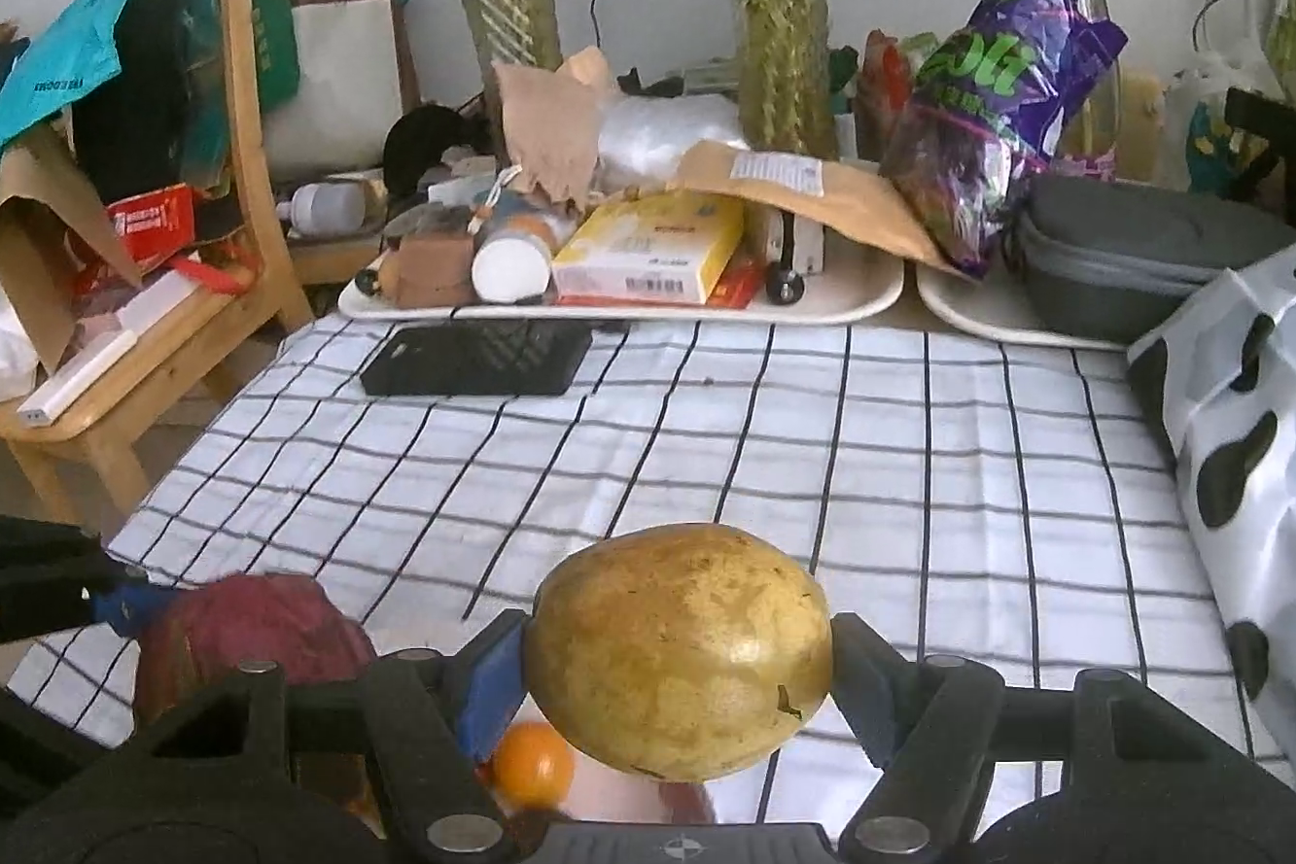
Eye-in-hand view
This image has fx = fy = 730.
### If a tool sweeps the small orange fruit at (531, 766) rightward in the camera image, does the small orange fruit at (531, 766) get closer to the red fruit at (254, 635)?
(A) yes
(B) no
B

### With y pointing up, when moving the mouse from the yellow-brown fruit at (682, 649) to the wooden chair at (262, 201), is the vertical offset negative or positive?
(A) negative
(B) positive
B

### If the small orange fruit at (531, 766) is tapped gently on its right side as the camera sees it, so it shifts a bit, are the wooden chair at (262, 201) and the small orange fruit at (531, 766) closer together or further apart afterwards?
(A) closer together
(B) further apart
A

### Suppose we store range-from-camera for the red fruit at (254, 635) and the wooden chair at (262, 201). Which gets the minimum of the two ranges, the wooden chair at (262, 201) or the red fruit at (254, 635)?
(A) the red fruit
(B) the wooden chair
A

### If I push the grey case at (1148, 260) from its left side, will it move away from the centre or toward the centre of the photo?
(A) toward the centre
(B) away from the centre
B

